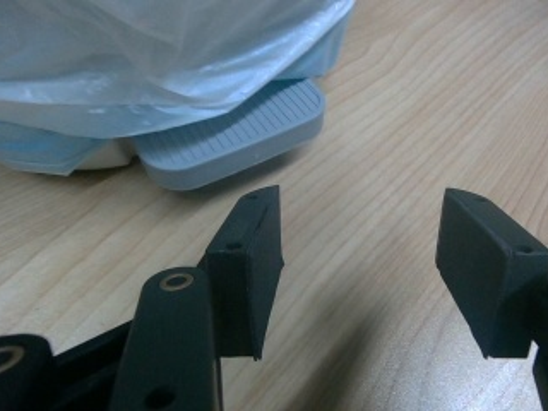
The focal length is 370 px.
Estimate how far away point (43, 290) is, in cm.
12.0
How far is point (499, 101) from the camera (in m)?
0.200
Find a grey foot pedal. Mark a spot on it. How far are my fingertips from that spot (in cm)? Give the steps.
Where the fingertips would meet: at (358, 230), depth ≈ 11.4 cm
Grey foot pedal: at (194, 153), depth ≈ 11.8 cm
Forward = object depth - fingertip depth = 11.8 - 11.4 = 0.4 cm
Right of the fingertips ≈ -5.2 cm
Down from the fingertips ≈ -2.4 cm
Total distance = √(forward² + right² + down²) = √(0.4² + (-5.2)² + (-2.4)²) = 5.7 cm
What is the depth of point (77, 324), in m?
0.115
